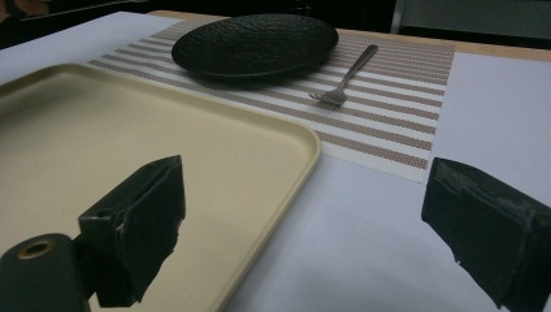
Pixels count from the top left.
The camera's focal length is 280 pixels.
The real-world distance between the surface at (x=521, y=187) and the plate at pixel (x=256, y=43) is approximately 12.8 inches.
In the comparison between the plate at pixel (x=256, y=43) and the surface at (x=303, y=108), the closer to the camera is the surface at (x=303, y=108).
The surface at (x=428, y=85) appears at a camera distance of 11.4 inches.
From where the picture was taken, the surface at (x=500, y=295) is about 2.5 inches away.
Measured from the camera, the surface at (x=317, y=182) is 7.9 inches away.
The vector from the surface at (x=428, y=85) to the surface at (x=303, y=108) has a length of 5.3 inches.
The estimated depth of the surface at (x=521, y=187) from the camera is 7.2 inches.
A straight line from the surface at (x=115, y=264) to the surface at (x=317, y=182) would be 6.0 inches long.
